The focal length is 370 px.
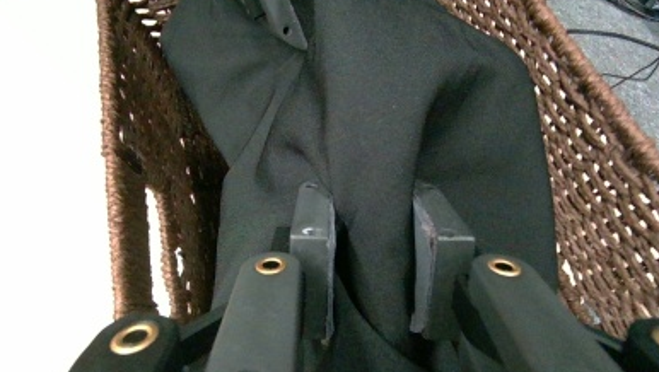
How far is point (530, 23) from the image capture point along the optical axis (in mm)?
231

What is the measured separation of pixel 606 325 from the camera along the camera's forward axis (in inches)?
9.58

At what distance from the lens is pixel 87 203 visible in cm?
30.9

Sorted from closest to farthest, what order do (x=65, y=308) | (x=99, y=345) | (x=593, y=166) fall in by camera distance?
(x=99, y=345)
(x=593, y=166)
(x=65, y=308)

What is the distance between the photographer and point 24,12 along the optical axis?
1.322 ft

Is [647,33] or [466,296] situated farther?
[647,33]

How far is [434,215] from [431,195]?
0.037 ft

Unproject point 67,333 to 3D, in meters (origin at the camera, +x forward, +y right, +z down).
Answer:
(0.267, -0.188, 0.106)

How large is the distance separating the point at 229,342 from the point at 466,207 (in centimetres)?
9.4

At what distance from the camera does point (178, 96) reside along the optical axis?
32.2 centimetres

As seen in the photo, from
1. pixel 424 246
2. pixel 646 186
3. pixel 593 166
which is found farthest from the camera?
pixel 593 166

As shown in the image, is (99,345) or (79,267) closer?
(99,345)

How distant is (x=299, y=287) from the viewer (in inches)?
2.58

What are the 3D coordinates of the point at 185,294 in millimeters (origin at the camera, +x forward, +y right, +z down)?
(214, -83, 62)

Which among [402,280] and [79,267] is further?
[79,267]

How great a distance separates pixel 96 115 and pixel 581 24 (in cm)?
146.4

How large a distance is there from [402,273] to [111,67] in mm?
208

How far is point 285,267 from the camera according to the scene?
0.071m

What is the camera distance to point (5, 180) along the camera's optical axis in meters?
0.320

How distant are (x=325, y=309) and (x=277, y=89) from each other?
125 mm

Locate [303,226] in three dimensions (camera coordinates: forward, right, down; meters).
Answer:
(0.079, -0.006, 0.009)

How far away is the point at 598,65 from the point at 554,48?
1227 millimetres

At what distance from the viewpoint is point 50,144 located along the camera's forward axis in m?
0.334
